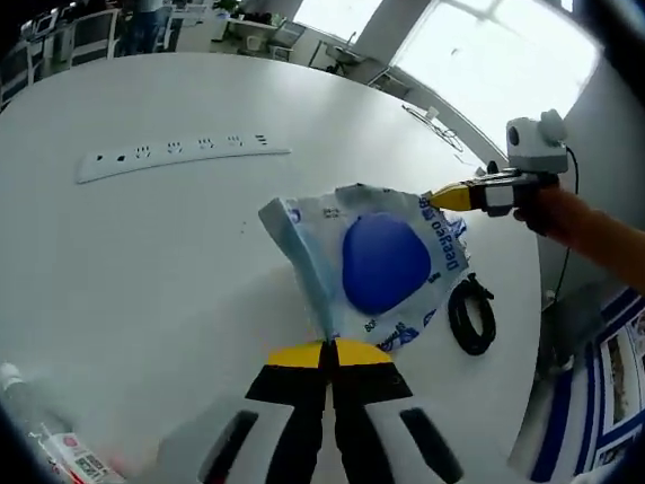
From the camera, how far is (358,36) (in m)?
2.16

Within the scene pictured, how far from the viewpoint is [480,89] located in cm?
149.2

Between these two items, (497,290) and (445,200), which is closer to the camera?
(445,200)

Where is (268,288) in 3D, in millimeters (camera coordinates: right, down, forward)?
(-44, 38, 191)

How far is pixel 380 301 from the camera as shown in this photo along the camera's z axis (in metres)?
0.15

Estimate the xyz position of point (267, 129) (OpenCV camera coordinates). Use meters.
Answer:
(-0.088, -0.178, 0.340)

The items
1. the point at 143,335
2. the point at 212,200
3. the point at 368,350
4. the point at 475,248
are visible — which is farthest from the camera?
the point at 475,248

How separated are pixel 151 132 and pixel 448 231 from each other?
39.4 cm

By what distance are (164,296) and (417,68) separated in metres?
2.79

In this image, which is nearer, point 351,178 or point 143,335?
point 143,335

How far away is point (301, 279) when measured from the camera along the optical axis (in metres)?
0.13

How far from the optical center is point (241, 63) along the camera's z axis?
52.7cm

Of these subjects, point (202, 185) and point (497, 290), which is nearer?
point (202, 185)

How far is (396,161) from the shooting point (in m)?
0.47

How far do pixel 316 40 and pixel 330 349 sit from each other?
12.705 ft

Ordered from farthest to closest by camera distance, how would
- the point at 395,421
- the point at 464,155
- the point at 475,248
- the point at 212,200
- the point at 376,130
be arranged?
the point at 464,155 > the point at 376,130 > the point at 475,248 > the point at 212,200 > the point at 395,421

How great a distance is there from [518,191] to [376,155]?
12.20 inches

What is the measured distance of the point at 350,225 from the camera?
0.16 m

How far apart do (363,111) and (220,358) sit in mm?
713

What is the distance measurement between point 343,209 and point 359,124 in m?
0.46

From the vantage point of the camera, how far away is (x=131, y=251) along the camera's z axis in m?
0.15

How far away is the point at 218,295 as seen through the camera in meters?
0.17

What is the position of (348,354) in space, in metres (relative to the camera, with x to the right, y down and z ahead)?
(0.011, 0.049, 0.095)
